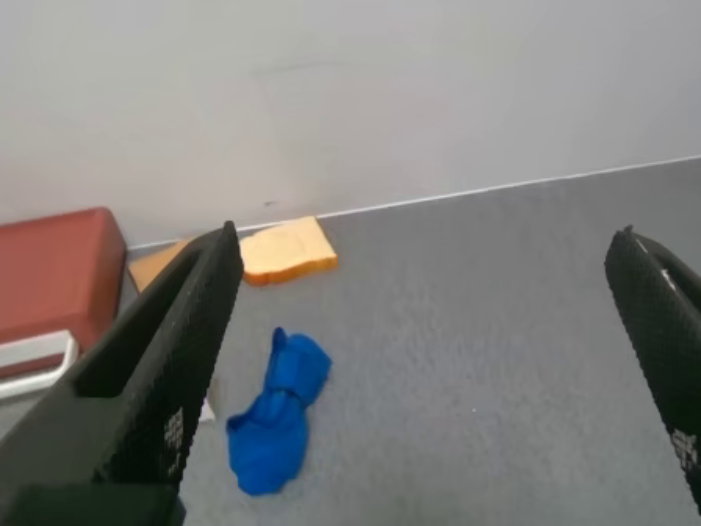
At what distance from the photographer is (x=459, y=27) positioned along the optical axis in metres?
0.659

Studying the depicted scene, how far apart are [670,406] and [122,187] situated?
74.9cm

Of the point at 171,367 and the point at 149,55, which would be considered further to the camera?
the point at 149,55

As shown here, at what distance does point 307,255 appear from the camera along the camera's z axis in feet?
2.348

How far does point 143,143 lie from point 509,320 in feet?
1.740

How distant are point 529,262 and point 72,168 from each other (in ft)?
2.074

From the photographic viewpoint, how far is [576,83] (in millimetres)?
737

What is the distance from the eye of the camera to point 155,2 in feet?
1.929

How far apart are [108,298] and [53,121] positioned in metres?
0.230

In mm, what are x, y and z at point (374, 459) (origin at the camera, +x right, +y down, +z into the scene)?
(25, 197, 507)

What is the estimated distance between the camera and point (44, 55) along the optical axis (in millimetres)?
607

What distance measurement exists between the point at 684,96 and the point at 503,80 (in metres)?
0.326

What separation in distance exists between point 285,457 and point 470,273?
35.2 centimetres

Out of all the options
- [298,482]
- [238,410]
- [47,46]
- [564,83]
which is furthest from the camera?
[564,83]

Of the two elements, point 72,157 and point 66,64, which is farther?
point 72,157

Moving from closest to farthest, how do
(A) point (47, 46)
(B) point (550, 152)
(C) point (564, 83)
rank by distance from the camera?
(A) point (47, 46) → (C) point (564, 83) → (B) point (550, 152)

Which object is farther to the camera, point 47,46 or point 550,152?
point 550,152

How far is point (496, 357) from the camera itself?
58.4 centimetres

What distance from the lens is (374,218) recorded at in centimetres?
79.8

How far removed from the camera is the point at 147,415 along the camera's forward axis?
0.257 ft

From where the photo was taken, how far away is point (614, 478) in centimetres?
46.8

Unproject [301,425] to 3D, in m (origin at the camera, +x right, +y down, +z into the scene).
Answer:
(-0.048, 0.161, 0.508)

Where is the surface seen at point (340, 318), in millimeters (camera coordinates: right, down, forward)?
(-12, 71, 649)
